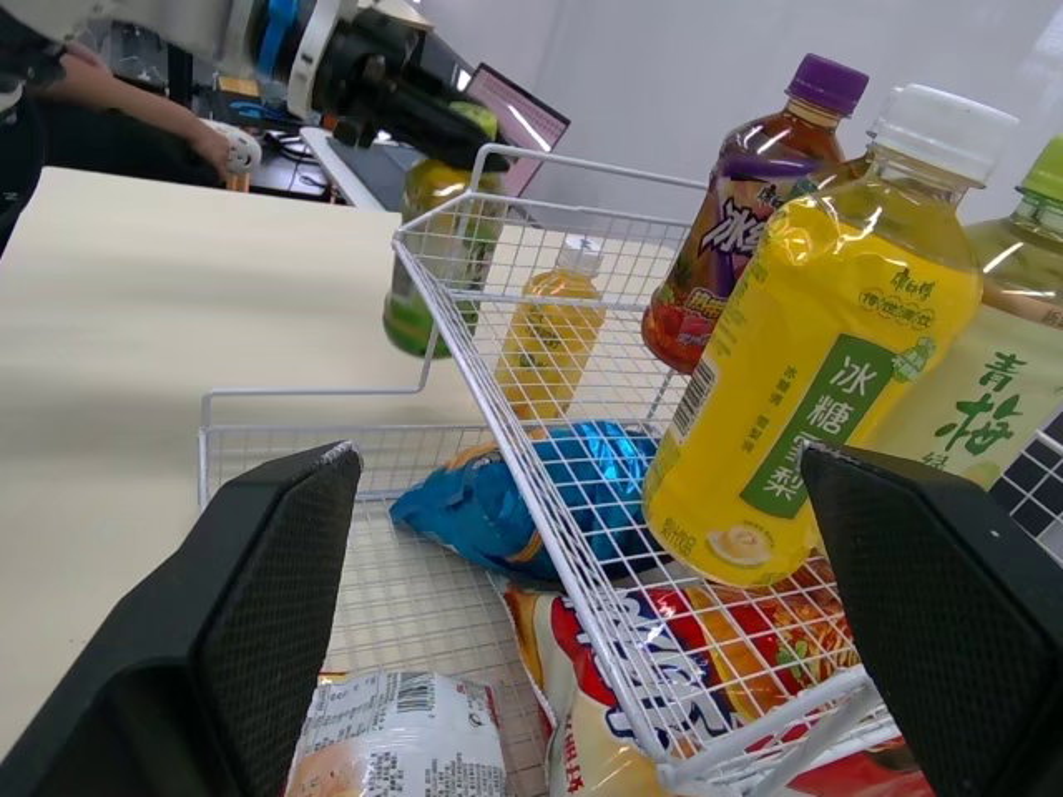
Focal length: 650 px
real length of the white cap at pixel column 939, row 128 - 3.0 centimetres
